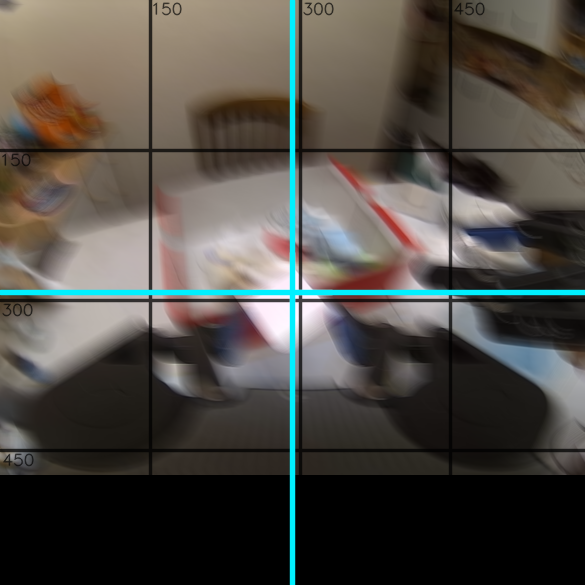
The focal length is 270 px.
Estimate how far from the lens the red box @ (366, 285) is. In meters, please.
0.312 meters
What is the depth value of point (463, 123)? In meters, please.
1.873 meters
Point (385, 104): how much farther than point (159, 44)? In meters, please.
0.455 meters
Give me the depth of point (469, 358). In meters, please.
0.070 meters
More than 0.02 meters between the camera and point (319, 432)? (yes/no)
Yes
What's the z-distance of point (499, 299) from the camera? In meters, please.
0.101 meters
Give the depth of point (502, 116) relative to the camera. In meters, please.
1.466 meters
